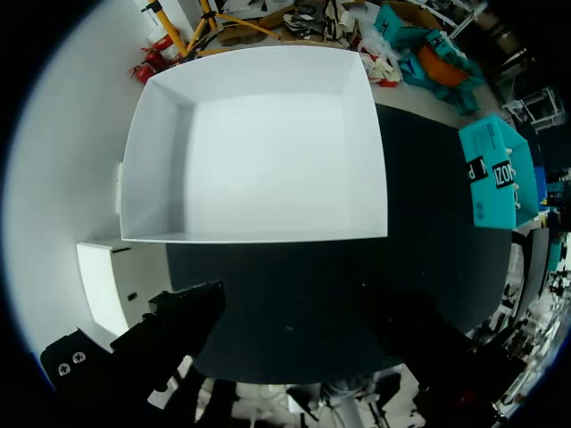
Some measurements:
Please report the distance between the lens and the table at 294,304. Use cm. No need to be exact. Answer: 34 centimetres
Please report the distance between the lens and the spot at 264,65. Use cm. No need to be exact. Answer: 24 centimetres
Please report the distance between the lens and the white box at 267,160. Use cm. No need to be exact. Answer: 34 centimetres
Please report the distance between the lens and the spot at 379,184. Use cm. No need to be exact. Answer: 22 centimetres
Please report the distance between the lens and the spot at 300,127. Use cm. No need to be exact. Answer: 34 centimetres
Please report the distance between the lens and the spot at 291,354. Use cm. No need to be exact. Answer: 35 centimetres
